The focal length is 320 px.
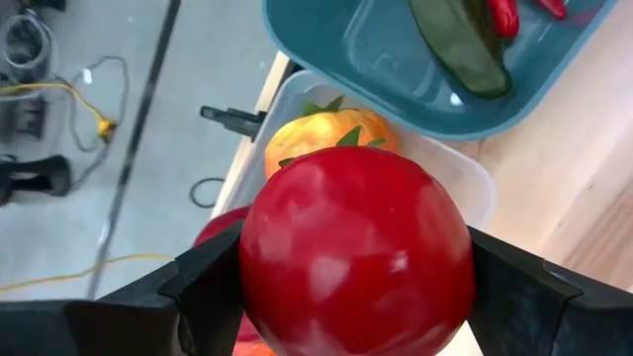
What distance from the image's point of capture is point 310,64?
0.160 metres

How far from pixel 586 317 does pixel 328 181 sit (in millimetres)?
54

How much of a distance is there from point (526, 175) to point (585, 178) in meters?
0.028

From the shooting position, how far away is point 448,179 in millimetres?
205

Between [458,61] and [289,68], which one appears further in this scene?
[289,68]

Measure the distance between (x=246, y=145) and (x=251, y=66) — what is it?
107.7cm

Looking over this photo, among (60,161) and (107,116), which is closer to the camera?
(107,116)

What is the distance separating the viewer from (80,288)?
1767 mm

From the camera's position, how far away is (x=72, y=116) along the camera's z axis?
1.746 meters

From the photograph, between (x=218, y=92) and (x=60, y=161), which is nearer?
(x=218, y=92)

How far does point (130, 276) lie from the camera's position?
1.580 meters

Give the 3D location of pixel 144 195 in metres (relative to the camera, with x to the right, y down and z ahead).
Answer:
(-0.833, 0.065, 1.517)

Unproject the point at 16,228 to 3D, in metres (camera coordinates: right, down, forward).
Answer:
(-1.952, 0.304, 2.039)

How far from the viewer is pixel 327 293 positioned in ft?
0.222

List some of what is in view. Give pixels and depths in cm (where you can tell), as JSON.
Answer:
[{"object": "teal bin", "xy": [397, 84], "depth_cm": 21.3}, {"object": "red tomato", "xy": [357, 251], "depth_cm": 6.8}, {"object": "orange-yellow tomato", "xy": [331, 133], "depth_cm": 16.2}, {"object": "pale grey bin", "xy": [465, 183]}]

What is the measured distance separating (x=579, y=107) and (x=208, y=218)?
1340 mm

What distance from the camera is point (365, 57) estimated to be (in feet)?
0.727

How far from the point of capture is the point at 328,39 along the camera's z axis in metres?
0.212
